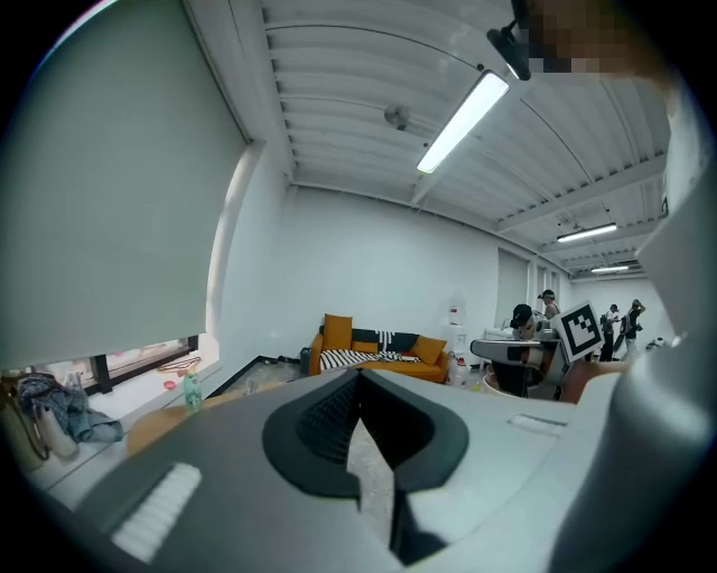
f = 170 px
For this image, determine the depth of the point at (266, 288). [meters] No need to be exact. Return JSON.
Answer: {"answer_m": 2.2}
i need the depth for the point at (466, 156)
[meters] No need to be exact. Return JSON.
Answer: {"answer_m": 1.5}
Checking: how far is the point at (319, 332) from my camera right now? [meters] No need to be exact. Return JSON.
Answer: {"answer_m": 2.4}
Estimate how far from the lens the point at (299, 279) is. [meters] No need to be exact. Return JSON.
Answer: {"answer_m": 2.4}
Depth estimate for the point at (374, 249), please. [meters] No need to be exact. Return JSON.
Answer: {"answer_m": 2.6}
